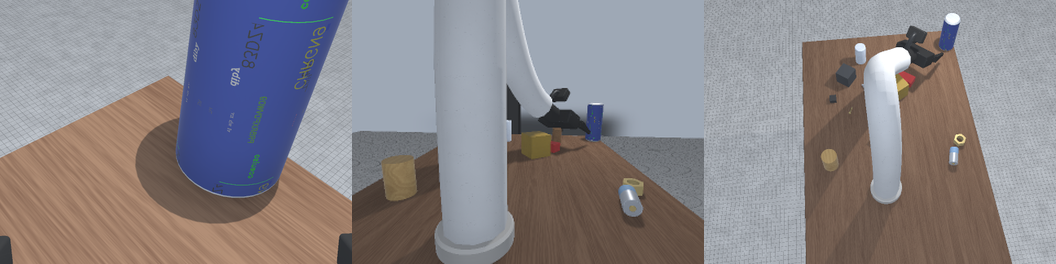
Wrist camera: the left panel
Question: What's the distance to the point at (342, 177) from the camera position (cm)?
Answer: 149.7

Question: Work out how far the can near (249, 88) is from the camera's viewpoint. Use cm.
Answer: 14.7

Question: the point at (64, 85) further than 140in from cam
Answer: nope

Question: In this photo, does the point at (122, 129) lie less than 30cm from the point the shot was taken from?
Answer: yep

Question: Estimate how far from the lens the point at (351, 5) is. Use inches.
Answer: 100.8

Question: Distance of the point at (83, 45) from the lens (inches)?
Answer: 77.8

